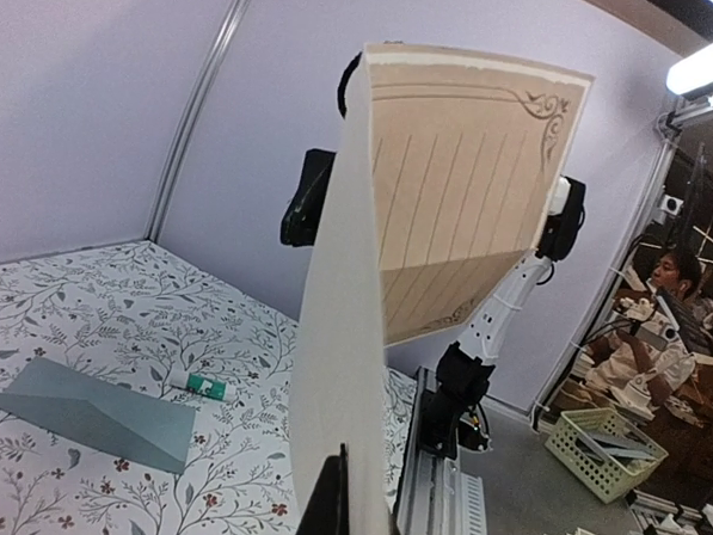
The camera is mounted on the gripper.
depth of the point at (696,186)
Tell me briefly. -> Depth: 57.1 cm.
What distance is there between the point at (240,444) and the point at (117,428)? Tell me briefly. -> Roughly 14.6 cm.
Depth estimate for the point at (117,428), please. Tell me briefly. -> 36.8 cm or so.
